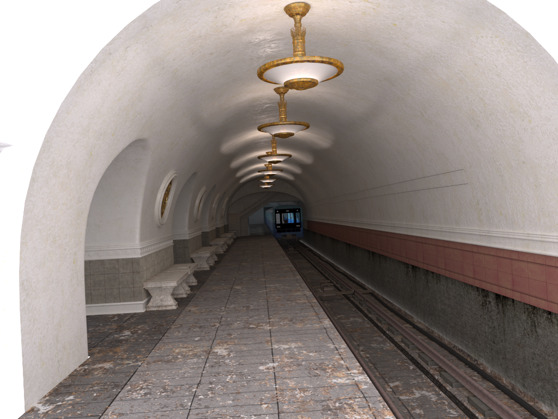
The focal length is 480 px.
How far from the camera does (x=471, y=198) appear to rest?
301 inches

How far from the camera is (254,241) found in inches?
1089

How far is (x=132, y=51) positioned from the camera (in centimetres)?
482

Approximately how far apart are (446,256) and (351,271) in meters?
10.2

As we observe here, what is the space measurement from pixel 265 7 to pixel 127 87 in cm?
179

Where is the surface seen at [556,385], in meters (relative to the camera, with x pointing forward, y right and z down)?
(5.93, 3.41, 2.16)

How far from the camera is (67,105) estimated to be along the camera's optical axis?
4438 millimetres

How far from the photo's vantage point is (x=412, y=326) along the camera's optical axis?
1057 cm

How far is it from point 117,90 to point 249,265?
10622 mm

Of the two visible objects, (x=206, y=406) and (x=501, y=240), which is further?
(x=501, y=240)

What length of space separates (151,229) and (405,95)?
540 cm

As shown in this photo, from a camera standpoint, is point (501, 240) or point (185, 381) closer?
point (185, 381)

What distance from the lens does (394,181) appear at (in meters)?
11.4

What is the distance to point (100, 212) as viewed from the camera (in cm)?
857

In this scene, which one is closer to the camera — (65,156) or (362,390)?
(362,390)

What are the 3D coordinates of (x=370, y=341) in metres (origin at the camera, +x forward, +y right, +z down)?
(10.10, 1.92, 2.75)

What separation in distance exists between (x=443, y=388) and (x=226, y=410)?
175 inches

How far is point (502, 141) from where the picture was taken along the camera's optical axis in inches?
244

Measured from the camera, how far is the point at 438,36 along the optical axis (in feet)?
18.1

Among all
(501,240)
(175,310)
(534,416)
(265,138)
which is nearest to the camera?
(534,416)

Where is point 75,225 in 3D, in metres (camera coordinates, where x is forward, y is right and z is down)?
(5.56, -2.34, 0.18)

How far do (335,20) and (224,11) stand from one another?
148 cm

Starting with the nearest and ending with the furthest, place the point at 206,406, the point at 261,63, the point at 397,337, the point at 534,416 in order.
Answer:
the point at 206,406 → the point at 534,416 → the point at 261,63 → the point at 397,337
